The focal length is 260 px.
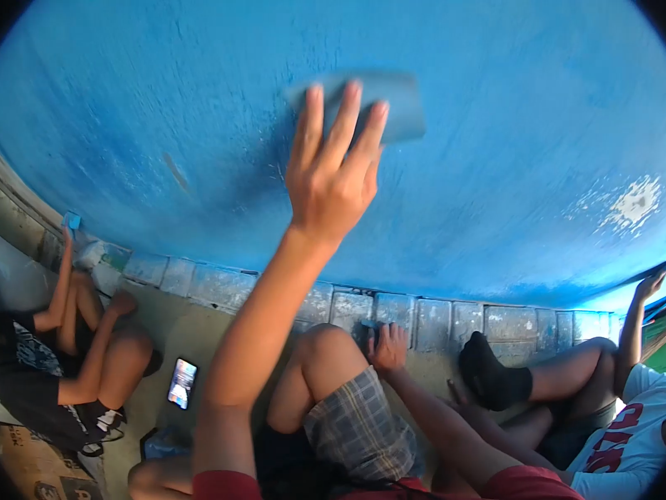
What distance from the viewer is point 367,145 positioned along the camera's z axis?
0.658ft

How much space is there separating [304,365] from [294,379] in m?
0.043

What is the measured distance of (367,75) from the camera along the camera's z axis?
0.168 metres

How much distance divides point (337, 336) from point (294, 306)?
253 millimetres

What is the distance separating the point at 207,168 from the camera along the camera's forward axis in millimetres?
312

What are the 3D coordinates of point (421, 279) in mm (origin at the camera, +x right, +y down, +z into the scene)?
(195, 65, 538)

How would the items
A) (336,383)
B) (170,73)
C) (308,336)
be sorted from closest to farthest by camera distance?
1. (170,73)
2. (336,383)
3. (308,336)

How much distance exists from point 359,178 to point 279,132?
10.6 centimetres

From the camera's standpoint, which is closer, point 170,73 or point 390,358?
point 170,73

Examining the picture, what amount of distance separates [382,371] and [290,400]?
20.7cm

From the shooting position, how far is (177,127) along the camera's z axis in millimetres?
238

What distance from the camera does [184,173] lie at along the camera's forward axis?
1.063 feet

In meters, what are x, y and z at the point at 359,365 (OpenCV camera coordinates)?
(0.051, 0.222, 0.457)

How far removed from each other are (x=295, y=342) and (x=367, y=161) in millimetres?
405

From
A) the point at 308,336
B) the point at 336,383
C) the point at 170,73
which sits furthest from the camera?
the point at 308,336

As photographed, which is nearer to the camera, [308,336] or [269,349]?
[269,349]

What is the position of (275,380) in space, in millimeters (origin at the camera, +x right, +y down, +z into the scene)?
(-122, 277, 484)

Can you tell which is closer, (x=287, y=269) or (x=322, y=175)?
(x=322, y=175)

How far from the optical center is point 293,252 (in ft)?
0.833

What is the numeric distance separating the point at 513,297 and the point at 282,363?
2.012 feet

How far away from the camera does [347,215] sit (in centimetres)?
22.4

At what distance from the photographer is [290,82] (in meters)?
0.186

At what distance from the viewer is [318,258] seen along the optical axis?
0.261 meters
